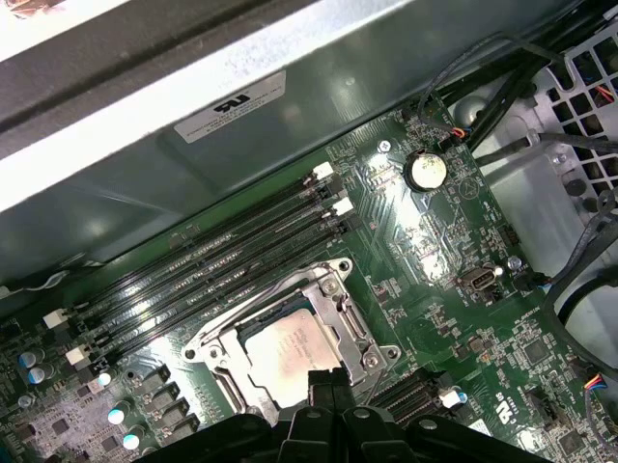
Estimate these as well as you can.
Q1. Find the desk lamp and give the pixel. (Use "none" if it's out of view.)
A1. none

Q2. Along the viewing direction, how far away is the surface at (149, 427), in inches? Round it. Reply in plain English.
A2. Looks like 8 in.

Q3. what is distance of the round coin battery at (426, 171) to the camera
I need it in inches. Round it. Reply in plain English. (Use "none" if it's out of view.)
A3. That's 8 in.

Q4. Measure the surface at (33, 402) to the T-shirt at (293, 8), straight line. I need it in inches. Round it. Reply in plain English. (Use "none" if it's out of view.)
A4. none

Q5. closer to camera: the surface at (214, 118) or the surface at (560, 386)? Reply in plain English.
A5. The surface at (214, 118) sits closer.

